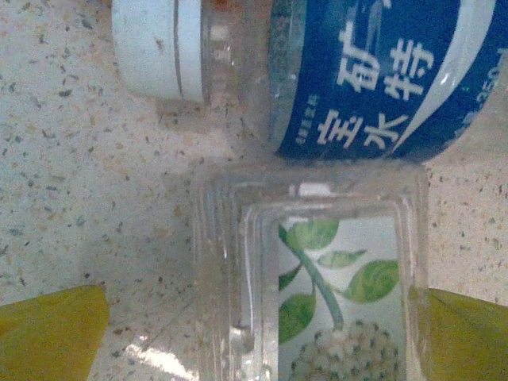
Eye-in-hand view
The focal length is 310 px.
Is the gripper more to the left than the bottle at (344, 78) is?
A. No B. Yes
B
Tell me whether the hand should shift up or down, as the wrist camera sees it, to point at the bottle at (344, 78).
A. up B. down
A
